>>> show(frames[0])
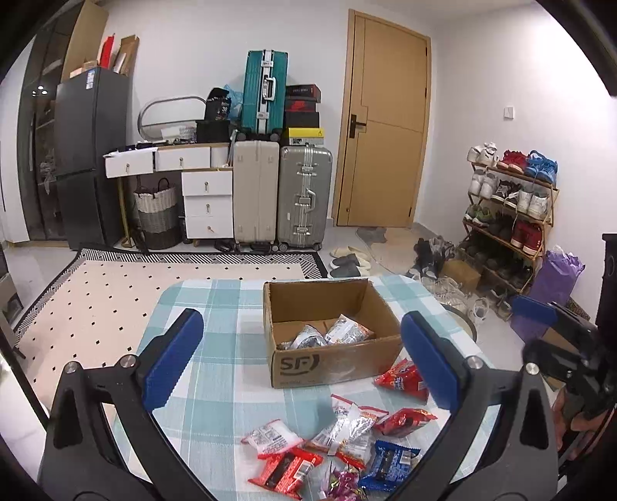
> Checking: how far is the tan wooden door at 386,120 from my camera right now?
approx. 2.60 metres
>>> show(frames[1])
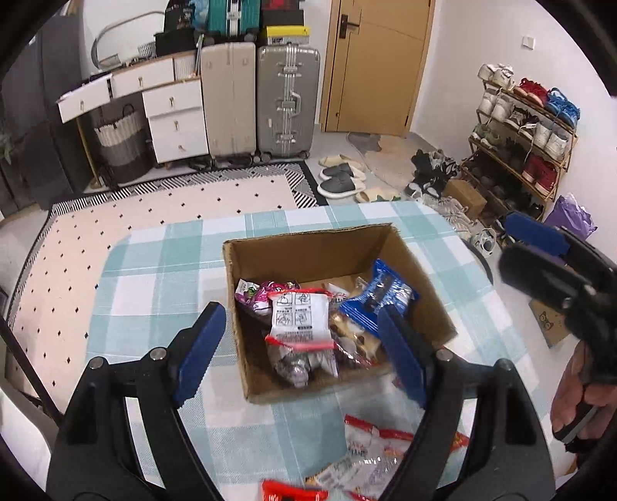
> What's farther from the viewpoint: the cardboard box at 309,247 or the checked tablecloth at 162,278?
the checked tablecloth
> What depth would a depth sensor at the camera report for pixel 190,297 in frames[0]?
approx. 0.58 metres
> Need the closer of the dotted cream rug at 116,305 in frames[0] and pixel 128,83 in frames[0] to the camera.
the dotted cream rug at 116,305 in frames[0]
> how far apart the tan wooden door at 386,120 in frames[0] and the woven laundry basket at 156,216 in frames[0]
approx. 2.81 metres
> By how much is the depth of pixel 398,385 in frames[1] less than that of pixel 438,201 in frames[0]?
2.57 metres
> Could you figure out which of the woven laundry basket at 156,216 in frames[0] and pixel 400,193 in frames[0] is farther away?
pixel 400,193 in frames[0]
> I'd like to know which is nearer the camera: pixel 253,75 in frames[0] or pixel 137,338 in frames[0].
pixel 137,338 in frames[0]
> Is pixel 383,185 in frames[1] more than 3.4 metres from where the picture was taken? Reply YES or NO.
NO
